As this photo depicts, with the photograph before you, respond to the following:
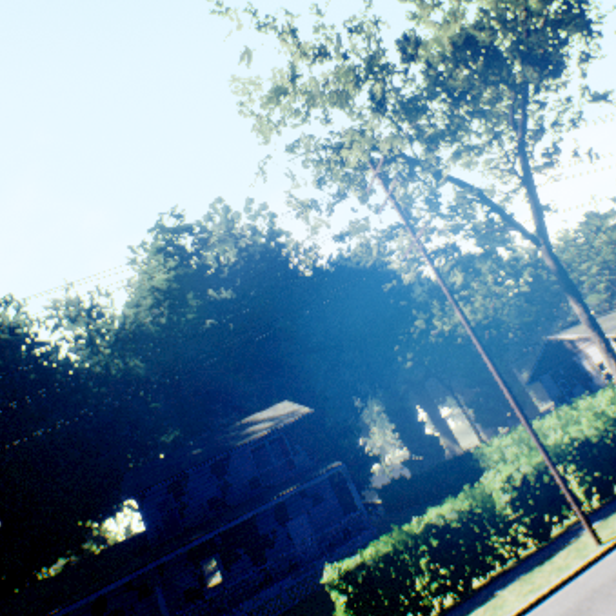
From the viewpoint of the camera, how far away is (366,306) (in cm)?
5702

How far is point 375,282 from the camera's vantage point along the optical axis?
186 feet

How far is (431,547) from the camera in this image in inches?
686

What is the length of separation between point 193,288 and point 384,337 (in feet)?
65.5

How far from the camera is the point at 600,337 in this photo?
74.4 ft

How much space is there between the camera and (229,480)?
35.8 m

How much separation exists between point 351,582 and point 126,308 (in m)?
60.8

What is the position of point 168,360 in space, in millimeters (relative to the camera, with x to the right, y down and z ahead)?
(-14346, 4976, 62733)

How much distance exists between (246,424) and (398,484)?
25.0 m

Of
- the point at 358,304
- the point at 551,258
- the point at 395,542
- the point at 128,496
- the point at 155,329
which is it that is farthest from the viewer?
the point at 155,329

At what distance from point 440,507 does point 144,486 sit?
70.5ft

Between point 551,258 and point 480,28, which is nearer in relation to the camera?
point 480,28

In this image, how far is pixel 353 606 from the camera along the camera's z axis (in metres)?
16.7

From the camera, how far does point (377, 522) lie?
6367cm

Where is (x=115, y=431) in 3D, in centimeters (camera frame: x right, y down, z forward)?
(-1557, 960, 5057)

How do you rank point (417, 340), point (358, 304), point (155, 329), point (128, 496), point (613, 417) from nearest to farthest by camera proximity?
point (613, 417) → point (128, 496) → point (358, 304) → point (155, 329) → point (417, 340)

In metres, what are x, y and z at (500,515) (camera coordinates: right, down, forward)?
(5.83, 6.04, 18.50)

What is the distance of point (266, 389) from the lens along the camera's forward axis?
56.8 meters

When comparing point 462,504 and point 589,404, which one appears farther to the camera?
point 589,404

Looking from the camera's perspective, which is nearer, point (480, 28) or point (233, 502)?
point (480, 28)

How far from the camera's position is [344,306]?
204ft

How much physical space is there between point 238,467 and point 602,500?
21508mm

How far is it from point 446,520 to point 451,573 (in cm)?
128
